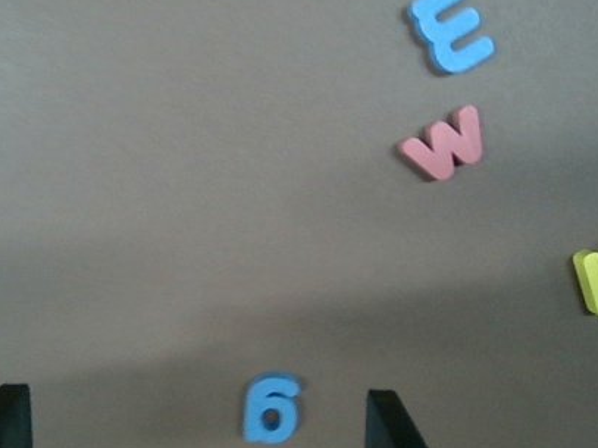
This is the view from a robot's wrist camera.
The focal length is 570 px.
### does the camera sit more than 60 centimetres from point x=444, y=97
No

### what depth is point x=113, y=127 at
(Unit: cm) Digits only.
24.4

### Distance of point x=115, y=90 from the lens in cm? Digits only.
24.1

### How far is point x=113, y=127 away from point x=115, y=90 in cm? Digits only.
1.6

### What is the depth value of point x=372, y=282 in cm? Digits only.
27.0

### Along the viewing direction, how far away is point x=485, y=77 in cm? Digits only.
26.0

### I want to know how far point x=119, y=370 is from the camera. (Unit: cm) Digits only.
26.3

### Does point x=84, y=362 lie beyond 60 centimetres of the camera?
No

